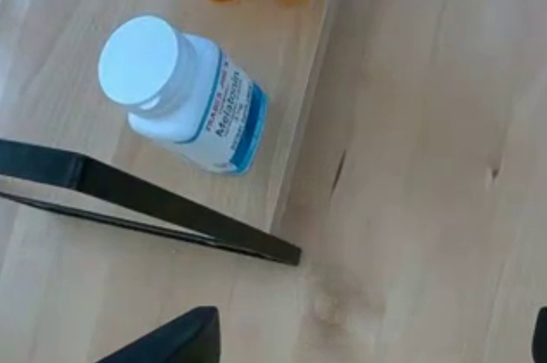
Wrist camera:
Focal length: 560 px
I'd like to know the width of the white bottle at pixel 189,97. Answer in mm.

51 millimetres.

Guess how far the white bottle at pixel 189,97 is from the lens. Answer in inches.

9.5 inches.

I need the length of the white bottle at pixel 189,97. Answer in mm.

84 millimetres.

